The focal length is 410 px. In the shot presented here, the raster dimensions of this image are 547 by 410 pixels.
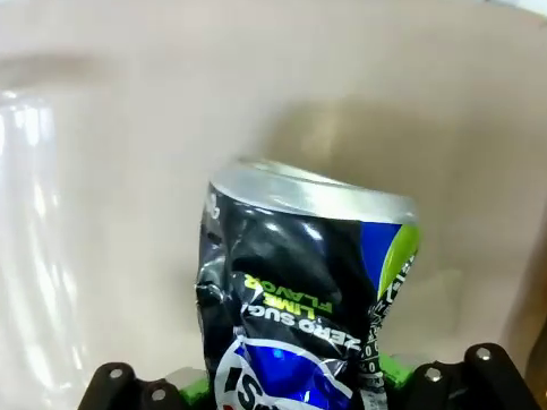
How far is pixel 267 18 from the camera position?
11.5cm

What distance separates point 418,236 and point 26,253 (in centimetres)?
16.3

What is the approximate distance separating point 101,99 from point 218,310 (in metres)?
0.084

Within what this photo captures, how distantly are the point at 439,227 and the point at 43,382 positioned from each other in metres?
0.225

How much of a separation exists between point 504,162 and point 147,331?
0.506ft

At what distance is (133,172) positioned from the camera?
0.463 feet

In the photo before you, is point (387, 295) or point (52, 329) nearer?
point (387, 295)

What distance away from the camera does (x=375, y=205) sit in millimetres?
96

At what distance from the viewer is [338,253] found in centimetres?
9.4

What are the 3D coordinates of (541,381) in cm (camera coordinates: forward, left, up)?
(12.1, -10.0, -6.4)

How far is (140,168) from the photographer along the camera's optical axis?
0.459ft

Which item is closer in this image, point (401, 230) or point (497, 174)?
point (401, 230)

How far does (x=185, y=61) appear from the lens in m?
0.124

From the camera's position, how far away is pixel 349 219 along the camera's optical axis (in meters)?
0.094

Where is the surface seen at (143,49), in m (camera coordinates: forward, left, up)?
(0.124, 0.043, 0.051)

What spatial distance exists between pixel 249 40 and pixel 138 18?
0.125 ft

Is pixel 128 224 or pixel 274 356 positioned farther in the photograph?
pixel 128 224

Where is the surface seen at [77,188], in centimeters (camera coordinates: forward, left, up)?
(14.7, 7.5, 0.7)

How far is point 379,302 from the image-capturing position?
0.099m

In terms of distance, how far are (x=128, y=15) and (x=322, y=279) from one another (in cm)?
10.3

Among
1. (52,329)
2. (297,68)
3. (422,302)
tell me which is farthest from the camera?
(52,329)

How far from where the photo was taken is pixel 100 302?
167mm

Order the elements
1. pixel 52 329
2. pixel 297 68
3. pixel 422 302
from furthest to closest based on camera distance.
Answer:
pixel 52 329, pixel 422 302, pixel 297 68
